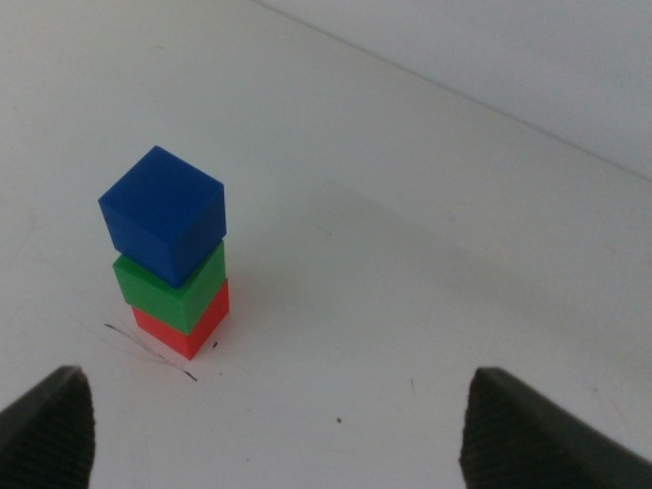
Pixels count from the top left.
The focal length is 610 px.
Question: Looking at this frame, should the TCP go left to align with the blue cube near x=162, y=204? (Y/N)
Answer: Y

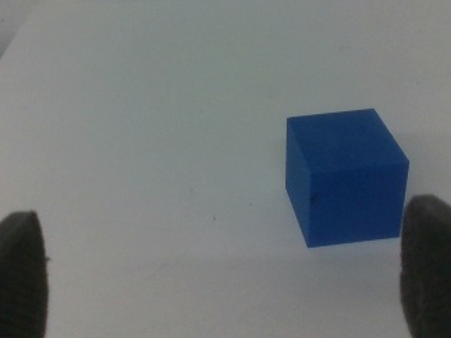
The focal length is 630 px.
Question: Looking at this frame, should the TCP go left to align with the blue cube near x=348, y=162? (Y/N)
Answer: N

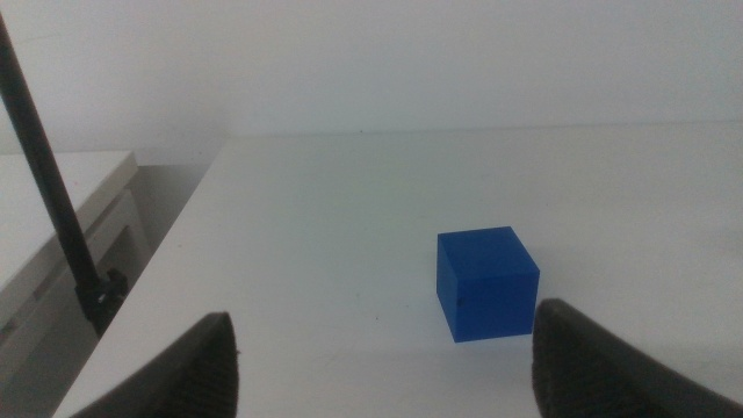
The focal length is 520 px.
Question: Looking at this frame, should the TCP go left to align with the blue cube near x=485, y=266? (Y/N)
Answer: N

